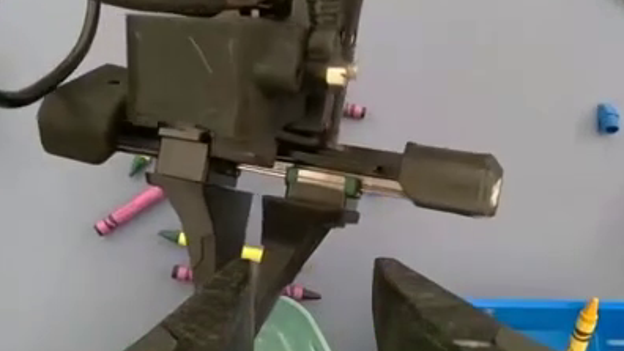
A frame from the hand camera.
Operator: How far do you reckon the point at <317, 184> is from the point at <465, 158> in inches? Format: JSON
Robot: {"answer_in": 2.0}
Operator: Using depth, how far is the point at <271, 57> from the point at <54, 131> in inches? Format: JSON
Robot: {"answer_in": 4.3}
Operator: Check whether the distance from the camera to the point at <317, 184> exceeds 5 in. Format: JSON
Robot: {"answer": true}
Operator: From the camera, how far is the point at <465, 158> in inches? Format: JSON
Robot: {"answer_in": 7.0}
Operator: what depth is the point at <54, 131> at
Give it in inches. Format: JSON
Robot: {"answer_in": 8.0}
